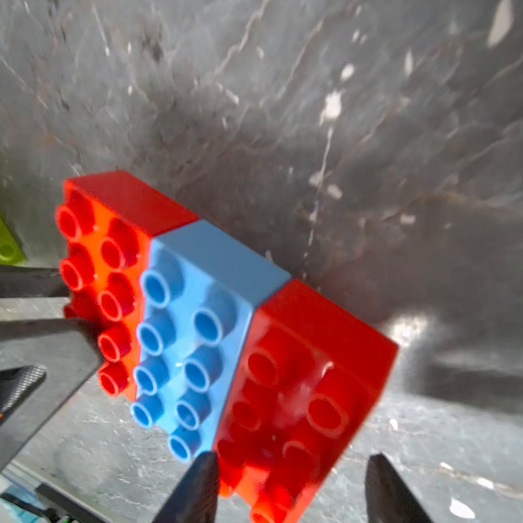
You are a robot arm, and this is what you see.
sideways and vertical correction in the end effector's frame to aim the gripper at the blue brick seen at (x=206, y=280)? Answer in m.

0.023 meters to the left, 0.051 meters up

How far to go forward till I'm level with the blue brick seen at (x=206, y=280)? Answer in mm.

11 millimeters

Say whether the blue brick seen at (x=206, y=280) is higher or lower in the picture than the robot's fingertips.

higher

